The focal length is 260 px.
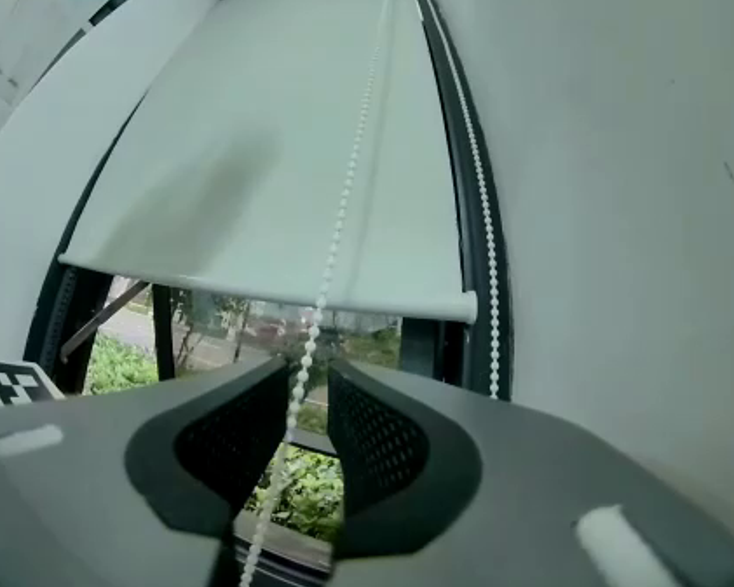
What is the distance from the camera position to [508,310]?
19.6cm

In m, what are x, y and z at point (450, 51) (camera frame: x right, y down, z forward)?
(0.129, -0.310, 0.261)

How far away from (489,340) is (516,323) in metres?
0.023

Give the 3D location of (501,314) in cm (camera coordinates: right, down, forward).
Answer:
(10.0, 1.8, 19.6)

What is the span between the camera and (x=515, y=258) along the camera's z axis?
190mm

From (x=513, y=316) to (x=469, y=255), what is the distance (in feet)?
0.185

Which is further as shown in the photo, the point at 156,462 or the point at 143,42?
the point at 143,42

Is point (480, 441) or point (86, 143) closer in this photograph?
point (480, 441)

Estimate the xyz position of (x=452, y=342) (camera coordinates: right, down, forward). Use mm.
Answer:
(76, 44, 240)

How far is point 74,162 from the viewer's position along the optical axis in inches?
12.08

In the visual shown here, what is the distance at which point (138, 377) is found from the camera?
0.776 m

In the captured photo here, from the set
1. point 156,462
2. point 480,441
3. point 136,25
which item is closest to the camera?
point 156,462

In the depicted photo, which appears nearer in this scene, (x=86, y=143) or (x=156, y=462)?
(x=156, y=462)

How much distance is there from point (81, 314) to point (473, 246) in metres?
0.744

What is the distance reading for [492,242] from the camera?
208 mm

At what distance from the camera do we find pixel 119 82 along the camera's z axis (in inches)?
13.35

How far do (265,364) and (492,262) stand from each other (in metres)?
0.181

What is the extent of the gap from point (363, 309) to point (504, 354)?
0.108 metres

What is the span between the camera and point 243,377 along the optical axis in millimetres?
85

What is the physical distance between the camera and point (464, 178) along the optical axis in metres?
0.221

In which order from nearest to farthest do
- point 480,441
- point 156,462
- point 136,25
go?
point 156,462 → point 480,441 → point 136,25

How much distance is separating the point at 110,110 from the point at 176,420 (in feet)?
2.564

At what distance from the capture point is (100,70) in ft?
0.910
